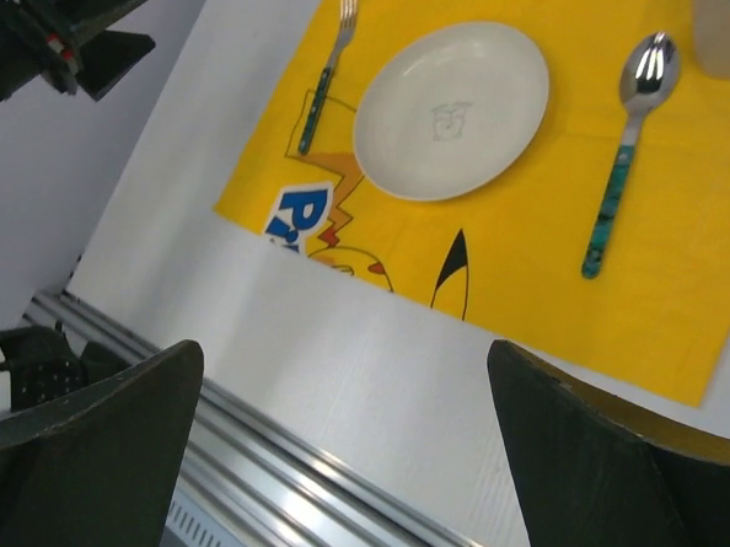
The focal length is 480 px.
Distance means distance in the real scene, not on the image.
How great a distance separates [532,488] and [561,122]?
400 mm

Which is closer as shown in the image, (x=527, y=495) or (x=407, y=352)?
(x=527, y=495)

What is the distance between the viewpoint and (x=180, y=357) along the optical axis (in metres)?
0.129

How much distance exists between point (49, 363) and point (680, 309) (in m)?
0.580

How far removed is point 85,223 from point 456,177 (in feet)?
2.182

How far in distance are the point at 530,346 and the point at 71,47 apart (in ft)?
1.369

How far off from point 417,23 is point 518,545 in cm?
53.4

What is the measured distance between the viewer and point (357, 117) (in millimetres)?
526

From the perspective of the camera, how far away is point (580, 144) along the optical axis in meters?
0.424

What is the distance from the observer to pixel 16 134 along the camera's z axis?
0.697 m

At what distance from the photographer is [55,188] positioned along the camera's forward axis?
0.761 meters

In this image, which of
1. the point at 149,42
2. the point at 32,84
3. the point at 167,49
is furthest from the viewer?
the point at 167,49

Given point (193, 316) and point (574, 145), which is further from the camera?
point (193, 316)

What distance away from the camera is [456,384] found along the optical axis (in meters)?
0.413

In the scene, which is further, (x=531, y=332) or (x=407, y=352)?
(x=407, y=352)

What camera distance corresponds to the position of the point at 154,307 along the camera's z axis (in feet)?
2.075

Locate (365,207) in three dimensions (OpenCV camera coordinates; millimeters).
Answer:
(1, -70, 514)

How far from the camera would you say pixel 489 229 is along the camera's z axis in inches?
17.33

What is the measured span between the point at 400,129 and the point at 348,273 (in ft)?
0.541

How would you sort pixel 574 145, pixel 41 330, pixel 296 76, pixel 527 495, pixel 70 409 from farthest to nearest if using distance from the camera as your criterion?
pixel 296 76
pixel 41 330
pixel 574 145
pixel 527 495
pixel 70 409

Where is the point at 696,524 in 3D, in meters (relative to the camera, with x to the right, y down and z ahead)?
(0.042, 0.032, 0.061)

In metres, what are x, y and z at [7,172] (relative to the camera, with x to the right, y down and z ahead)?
(-0.531, -0.150, 0.702)

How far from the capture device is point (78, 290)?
2.407ft
